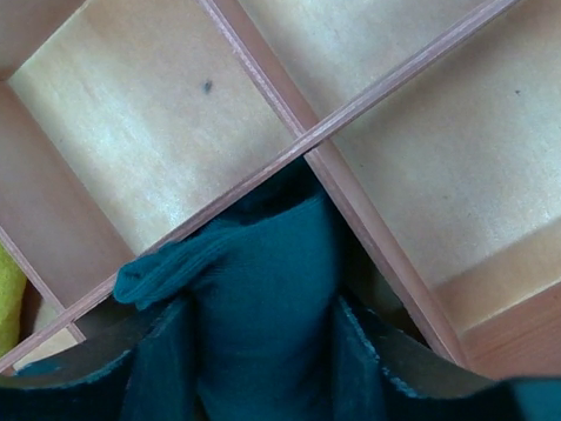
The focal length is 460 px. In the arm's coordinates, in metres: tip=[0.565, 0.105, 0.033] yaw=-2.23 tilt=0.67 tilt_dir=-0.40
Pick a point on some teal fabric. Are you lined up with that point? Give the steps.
Teal fabric: at (260, 269)
Where the gripper would land if it went straight down: (265, 286)
Gap right in the image ~ 0.007 m
Gap up in the image ~ 0.017 m
Image right, in the arm's axes = (cos(yaw), sin(yaw)) = (cos(-2.23), sin(-2.23)) = (-0.612, -0.790)
Image up, in the arm's axes = (-sin(yaw), cos(yaw)) = (0.790, -0.612)
Move = gap right * image right + gap up * image up = 0.007 * (-0.612, -0.790) + 0.017 * (0.790, -0.612) = (0.009, -0.016) m
New position = tip + move = (0.565, 0.105) + (0.009, -0.016) = (0.574, 0.089) m
Distance to move = sqrt(0.009**2 + (-0.016)**2) = 0.018 m
Lined up (within 0.02 m)? 0.018 < 0.02, so yes
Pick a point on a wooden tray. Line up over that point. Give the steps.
Wooden tray: at (106, 93)
Where the gripper would land if it went straight down: (265, 286)
Gap right in the image ~ -0.059 m
Gap up in the image ~ 0.060 m
Image right, in the arm's axes = (cos(yaw), sin(yaw)) = (cos(-2.23), sin(-2.23)) = (-0.612, -0.790)
Image up, in the arm's axes = (-sin(yaw), cos(yaw)) = (0.790, -0.612)
Move = gap right * image right + gap up * image up = -0.059 * (-0.612, -0.790) + 0.060 * (0.790, -0.612) = (0.084, 0.010) m
New position = tip + move = (0.565, 0.105) + (0.084, 0.010) = (0.649, 0.115) m
Distance to move = sqrt(0.084**2 + 0.010**2) = 0.085 m
Lined up before moving (within 0.02 m)? 0.085 >= 0.02, so no
